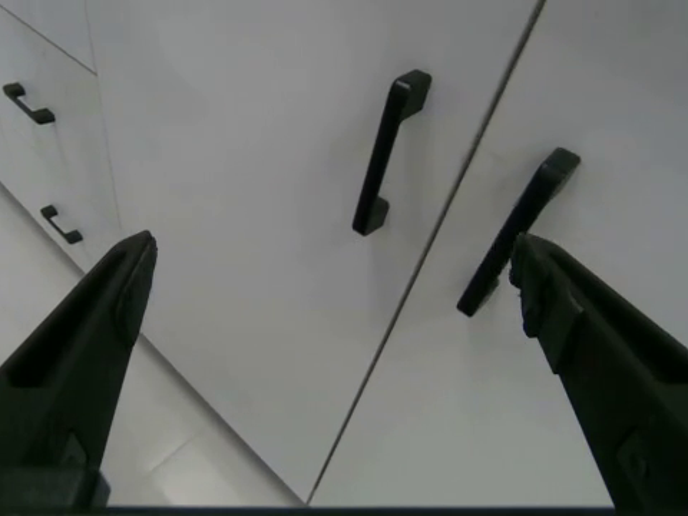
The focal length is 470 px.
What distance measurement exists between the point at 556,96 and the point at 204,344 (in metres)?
0.50

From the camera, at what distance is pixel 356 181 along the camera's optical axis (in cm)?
29.3

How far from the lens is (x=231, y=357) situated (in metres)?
0.54

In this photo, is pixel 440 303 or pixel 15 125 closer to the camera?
pixel 440 303

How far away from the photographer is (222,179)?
39.0 centimetres

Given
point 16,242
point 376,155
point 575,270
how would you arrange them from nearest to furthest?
1. point 575,270
2. point 376,155
3. point 16,242

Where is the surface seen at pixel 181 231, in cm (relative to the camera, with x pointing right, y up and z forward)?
(-17.5, 2.8, 48.4)

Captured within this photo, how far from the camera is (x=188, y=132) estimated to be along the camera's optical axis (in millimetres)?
391

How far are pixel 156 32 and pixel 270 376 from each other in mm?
342

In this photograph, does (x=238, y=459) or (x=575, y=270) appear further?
(x=238, y=459)

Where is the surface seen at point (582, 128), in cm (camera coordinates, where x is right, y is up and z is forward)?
(9.6, 5.3, 19.7)

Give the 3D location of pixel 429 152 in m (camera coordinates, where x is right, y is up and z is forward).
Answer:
(0.044, 0.055, 0.250)

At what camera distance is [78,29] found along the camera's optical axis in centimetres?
44.0

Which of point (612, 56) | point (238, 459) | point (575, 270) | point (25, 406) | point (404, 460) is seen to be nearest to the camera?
point (25, 406)

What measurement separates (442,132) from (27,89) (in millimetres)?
624

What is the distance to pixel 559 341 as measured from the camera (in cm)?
10.3

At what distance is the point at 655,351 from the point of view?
0.09m

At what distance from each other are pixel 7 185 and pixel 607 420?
3.608ft

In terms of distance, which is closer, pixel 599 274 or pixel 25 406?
pixel 25 406

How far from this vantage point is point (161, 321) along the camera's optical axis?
25.82 inches

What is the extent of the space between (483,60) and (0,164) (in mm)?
988

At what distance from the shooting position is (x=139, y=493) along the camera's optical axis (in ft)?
2.22

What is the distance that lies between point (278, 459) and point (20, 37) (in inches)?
24.53
